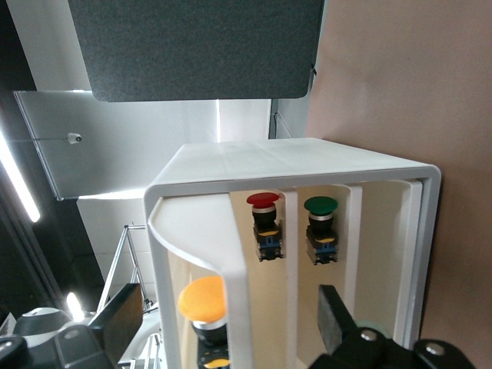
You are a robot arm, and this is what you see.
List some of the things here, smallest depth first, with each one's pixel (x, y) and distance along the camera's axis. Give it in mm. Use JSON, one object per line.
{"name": "white plastic organizer box", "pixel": [200, 220], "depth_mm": 233}
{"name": "red push button", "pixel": [262, 200], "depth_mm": 344}
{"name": "green push button", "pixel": [320, 205], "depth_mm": 349}

